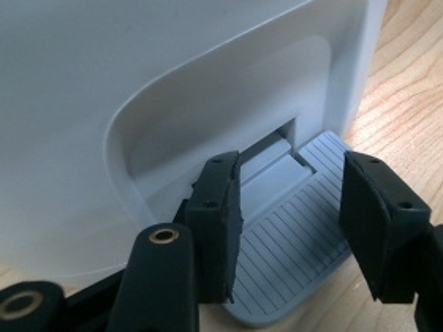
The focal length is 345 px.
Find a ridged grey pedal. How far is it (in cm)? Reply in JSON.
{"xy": [290, 249], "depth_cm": 9.7}
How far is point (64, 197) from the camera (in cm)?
6.7
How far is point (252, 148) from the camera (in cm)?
10.9
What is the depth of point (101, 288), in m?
0.062
